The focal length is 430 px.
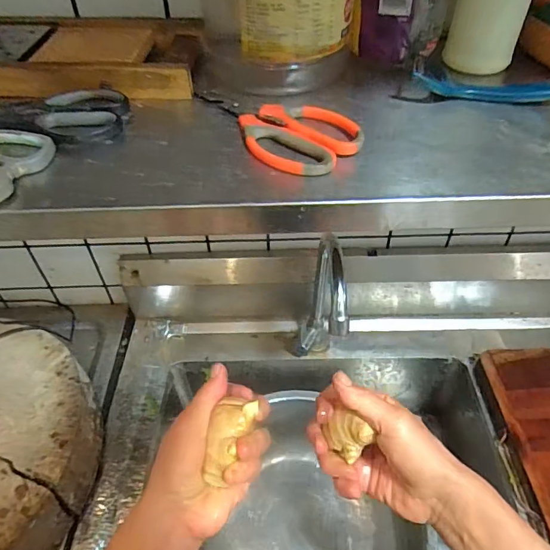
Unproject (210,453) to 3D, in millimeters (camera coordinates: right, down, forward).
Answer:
(-47, 131, 319)

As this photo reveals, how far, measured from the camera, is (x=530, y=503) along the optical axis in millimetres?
561

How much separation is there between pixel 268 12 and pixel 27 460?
1.829 feet

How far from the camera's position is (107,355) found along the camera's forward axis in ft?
2.432

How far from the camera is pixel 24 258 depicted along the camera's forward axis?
0.758 metres

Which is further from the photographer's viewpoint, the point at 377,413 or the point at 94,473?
the point at 94,473

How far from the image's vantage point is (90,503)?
577mm

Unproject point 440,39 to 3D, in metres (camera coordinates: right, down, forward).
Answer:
(0.166, -0.236, 0.434)

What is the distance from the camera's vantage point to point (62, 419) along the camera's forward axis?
0.564 metres

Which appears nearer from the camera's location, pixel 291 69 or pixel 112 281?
pixel 291 69

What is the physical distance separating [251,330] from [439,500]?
1.663ft

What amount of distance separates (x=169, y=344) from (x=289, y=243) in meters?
0.275

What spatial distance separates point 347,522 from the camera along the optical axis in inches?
28.38

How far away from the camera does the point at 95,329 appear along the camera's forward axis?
0.774 m

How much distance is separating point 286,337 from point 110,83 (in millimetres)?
508

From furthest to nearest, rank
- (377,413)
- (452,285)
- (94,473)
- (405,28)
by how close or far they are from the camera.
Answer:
1. (452,285)
2. (94,473)
3. (405,28)
4. (377,413)

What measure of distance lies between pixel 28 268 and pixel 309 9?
2.169 feet

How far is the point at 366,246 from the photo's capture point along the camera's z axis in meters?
0.724

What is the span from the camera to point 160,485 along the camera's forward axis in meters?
0.302

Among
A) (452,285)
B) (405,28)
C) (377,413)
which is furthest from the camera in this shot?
(452,285)

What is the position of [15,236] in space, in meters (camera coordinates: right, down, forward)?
(-0.179, -0.026, 0.298)

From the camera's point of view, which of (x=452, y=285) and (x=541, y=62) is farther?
(x=452, y=285)

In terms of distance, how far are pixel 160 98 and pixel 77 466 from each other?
45.1 cm
